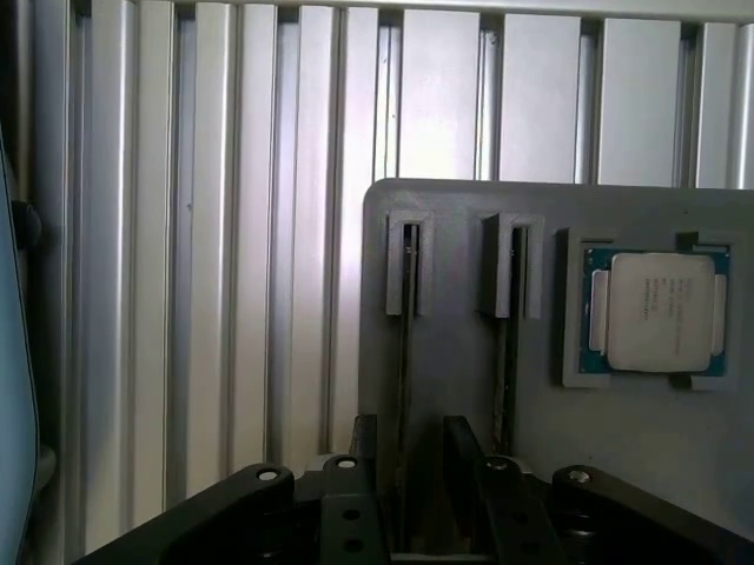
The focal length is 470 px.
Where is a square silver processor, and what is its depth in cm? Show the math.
Pixel: (661, 308)
Edge pixels: (660, 253), (660, 372)
Span in pixels = 372 - 253 = 119 px
True span ≈ 4.2 cm
Depth = focal length × true span / span in pixels = 470 × 4.2 / 119 = 16.6 cm
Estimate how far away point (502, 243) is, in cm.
15.3
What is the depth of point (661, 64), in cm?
18.3
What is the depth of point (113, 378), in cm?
18.4
